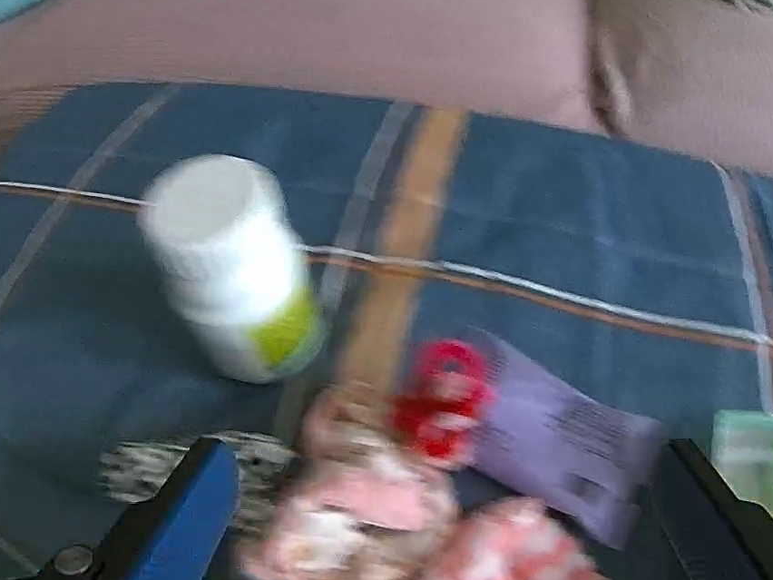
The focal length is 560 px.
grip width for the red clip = 3.0 centimeters.
